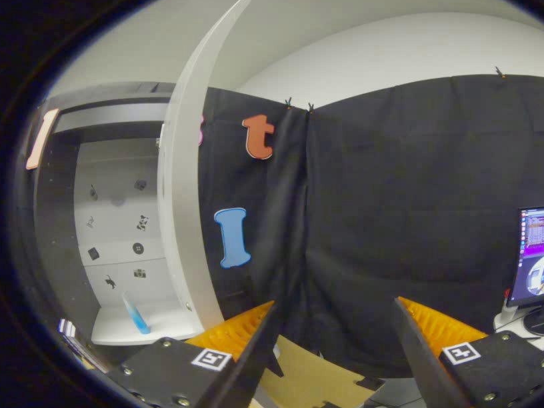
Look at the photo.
From this vantage point, how far off is the spot at [289, 197]? 121.2cm
From this vantage point, how far off is the spot at [405, 190]? 78.1cm
From this vantage point, how far off is the spot at [368, 319]? 88.4cm
From this vantage point, how far off is the spot at [351, 166]? 102.2cm
